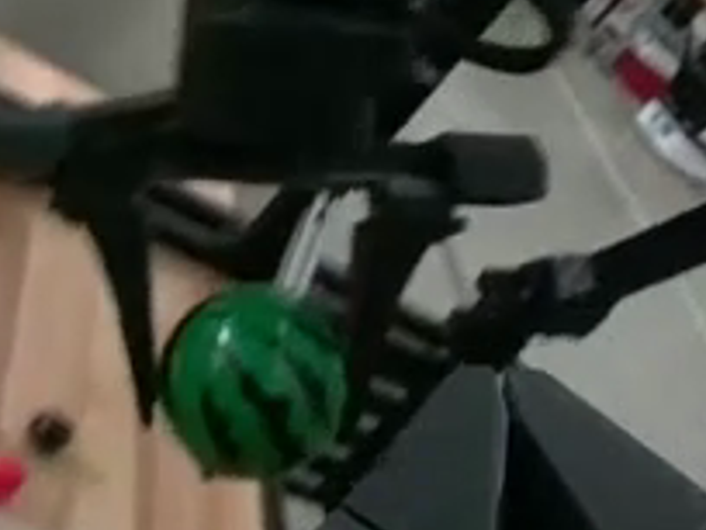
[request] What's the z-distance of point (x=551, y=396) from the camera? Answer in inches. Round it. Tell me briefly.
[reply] Roughly 4 inches from the viewpoint.
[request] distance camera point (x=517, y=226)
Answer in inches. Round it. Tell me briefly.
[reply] Roughly 154 inches from the viewpoint.
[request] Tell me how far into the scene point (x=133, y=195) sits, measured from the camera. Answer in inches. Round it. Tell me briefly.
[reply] I'd estimate 15 inches.
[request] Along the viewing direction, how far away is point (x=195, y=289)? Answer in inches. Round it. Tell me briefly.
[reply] Its depth is about 35 inches.
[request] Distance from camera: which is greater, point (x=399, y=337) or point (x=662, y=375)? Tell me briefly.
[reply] That's point (x=662, y=375).
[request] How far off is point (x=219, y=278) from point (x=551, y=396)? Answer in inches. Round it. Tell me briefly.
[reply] Best guess: 33 inches.
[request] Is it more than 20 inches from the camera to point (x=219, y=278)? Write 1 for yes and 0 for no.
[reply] 1
